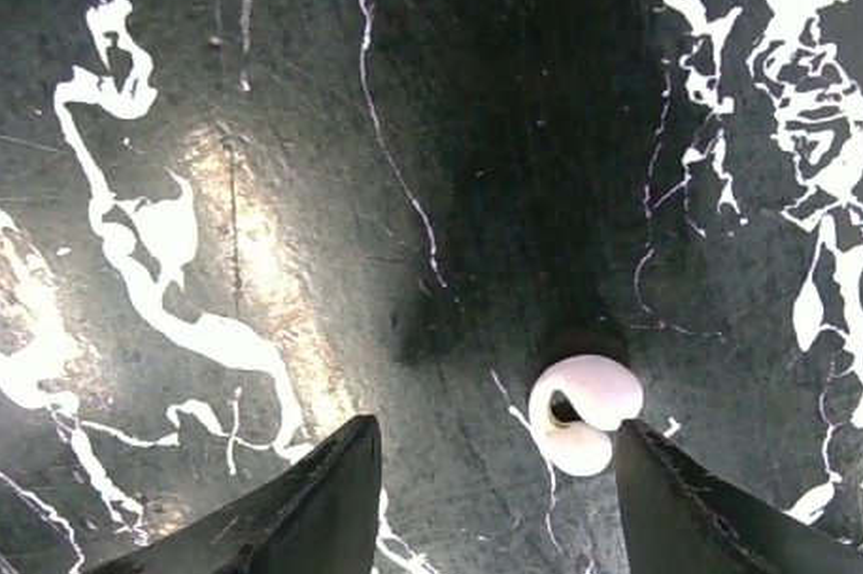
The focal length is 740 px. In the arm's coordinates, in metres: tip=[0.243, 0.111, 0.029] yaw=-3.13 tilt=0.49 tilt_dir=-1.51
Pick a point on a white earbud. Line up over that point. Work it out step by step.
White earbud: at (601, 389)
Where the gripper would land: (497, 389)
Error right in the picture: about 0.023 m
Error up in the picture: about 0.004 m
Picture right, in the arm's axes = (cos(yaw), sin(yaw)) = (cos(-3.13), sin(-3.13)) = (-1.000, -0.012)
Picture up, in the arm's axes = (-sin(yaw), cos(yaw)) = (0.012, -1.000)
Move = error right * picture right + error up * picture up = 0.023 * (-1.000, -0.012) + 0.004 * (0.012, -1.000) = (-0.023, -0.004) m
New position = tip + move = (0.243, 0.111) + (-0.023, -0.004) = (0.220, 0.107) m
Length of the move = sqrt((-0.023)^2 + (-0.004)^2) = 0.023 m
Lined up before the move (within 0.02 m)? 0.023 >= 0.02, so no
